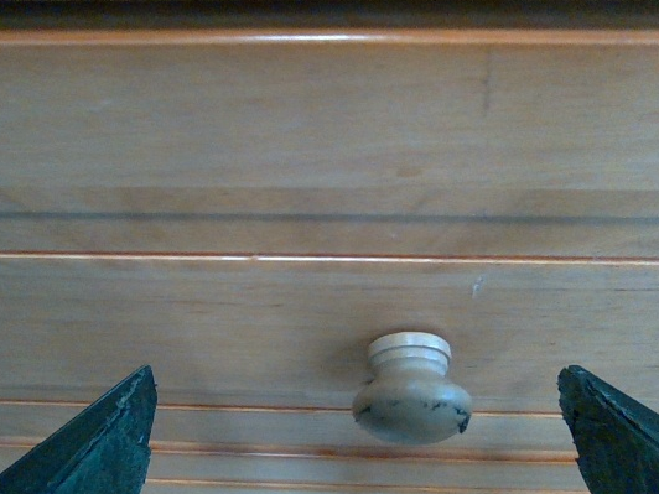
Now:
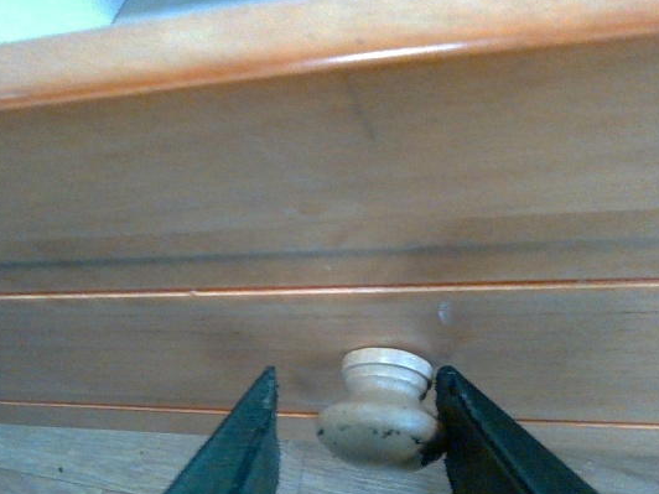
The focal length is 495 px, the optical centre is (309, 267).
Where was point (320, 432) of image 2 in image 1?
moved
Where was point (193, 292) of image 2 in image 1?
moved
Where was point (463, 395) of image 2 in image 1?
on the gripper
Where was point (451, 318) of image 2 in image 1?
moved
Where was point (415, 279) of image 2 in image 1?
moved
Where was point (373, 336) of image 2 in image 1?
moved
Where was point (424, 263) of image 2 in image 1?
moved
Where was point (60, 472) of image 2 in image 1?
out of view
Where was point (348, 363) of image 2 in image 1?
moved
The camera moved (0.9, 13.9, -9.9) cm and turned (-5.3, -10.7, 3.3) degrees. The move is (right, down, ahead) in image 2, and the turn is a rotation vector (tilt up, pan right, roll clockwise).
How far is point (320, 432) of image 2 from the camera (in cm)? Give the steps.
In image 1: it moved, so can't triangulate
Depth by eye ≈ 9.3 cm
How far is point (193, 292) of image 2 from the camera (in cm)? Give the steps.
In image 1: it moved, so can't triangulate
Depth by eye ≈ 8.7 cm
